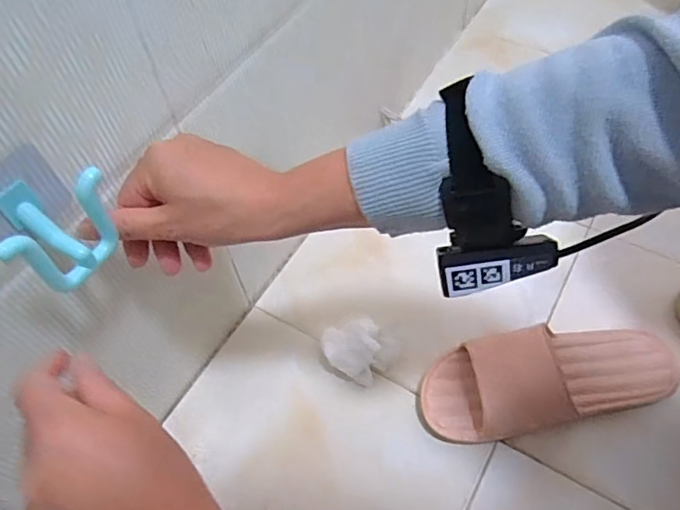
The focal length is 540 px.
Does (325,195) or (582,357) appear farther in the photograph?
(582,357)

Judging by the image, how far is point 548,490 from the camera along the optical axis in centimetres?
51.4

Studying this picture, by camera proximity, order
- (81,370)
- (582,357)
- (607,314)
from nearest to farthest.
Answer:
(81,370) → (582,357) → (607,314)

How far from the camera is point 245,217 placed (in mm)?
326

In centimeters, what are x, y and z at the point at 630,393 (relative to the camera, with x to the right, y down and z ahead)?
(29.4, 14.0, 54.4)

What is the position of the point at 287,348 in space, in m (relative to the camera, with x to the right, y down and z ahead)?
(-0.059, 0.104, 0.602)

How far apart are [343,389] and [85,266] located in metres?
0.32

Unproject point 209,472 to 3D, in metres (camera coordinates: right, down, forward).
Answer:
(-0.127, 0.212, 0.529)

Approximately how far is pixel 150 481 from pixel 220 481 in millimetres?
284

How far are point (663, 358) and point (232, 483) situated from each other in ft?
1.51

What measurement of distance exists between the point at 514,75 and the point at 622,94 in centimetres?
5.4

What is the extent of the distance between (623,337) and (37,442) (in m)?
0.55

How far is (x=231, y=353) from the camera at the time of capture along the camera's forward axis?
60.6cm

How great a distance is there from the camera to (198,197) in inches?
12.75

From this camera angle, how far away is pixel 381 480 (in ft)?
1.71

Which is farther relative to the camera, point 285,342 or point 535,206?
point 285,342

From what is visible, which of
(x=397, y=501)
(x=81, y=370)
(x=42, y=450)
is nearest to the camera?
(x=42, y=450)

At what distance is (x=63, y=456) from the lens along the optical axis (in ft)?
0.86

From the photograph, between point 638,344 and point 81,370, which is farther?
point 638,344

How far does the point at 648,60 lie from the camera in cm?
24.0

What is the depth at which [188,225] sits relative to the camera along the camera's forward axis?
13.20 inches

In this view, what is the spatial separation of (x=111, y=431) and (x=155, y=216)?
129mm

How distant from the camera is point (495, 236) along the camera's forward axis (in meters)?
0.32
